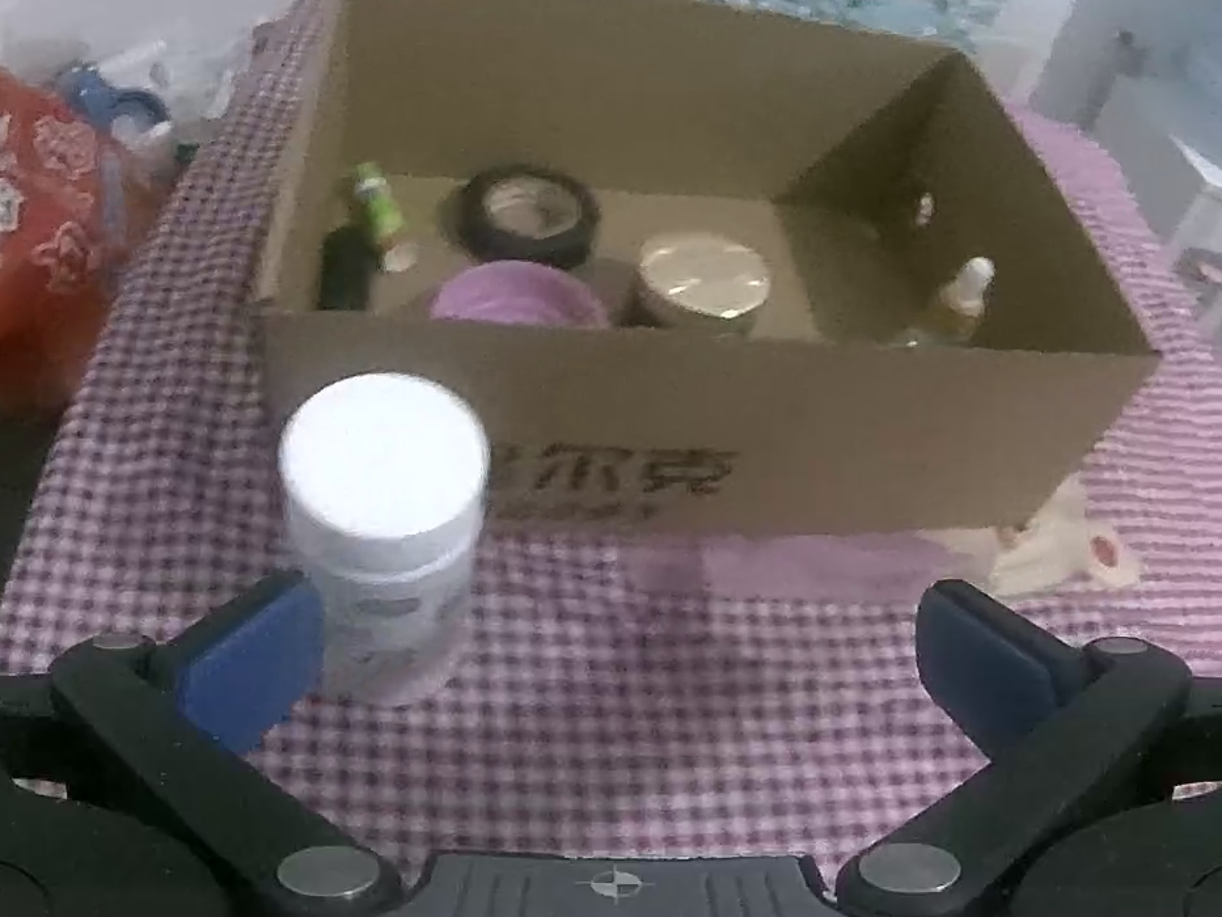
Suppose the frame were flipped horizontally; would the purple lid then be rightward of the gold-lidded jar?
Answer:
yes
If you covered the half of the photo that doesn't show the dark bottle at (352, 261), which half would stay visible, left or right?
Answer:
left
In a list sorted by decreasing x-coordinate, would an object exactly at the image centre come before or after the white pill bottle at (385, 542)?
Answer:
before
If a depth map placed the white pill bottle at (385, 542) at the distance where the black tape roll really is, would the mapped distance for the white pill bottle at (385, 542) be too high or too low?
Answer:
too high
Would 'it's to the left of the gold-lidded jar' be a correct hint for locating the dark bottle at (352, 261) in this photo?
Answer:
yes
In a copy of this image mirrored left-to-right, is the black tape roll to the right or left of the dropper bottle at (965, 294)?
Answer:
right
